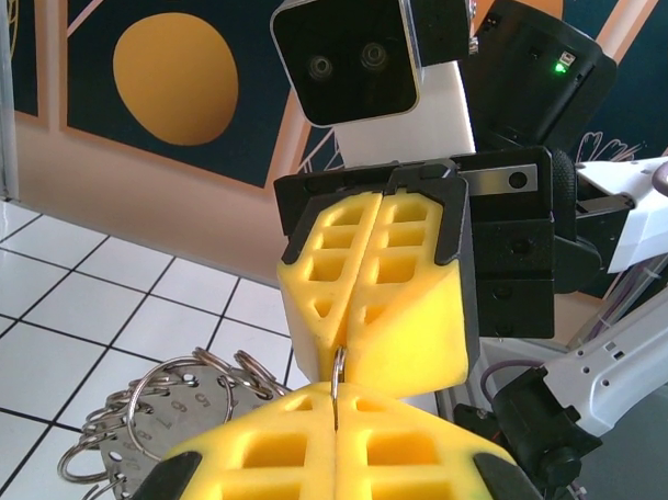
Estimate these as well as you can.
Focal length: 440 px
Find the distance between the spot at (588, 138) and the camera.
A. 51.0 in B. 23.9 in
B. 23.9 in
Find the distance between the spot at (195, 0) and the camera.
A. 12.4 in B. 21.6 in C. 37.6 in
B. 21.6 in
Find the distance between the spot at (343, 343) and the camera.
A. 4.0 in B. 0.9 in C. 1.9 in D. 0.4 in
A. 4.0 in
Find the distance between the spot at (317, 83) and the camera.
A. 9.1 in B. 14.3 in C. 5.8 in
C. 5.8 in
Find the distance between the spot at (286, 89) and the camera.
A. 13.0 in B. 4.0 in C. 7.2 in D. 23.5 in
D. 23.5 in
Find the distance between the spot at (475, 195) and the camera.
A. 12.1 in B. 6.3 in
B. 6.3 in
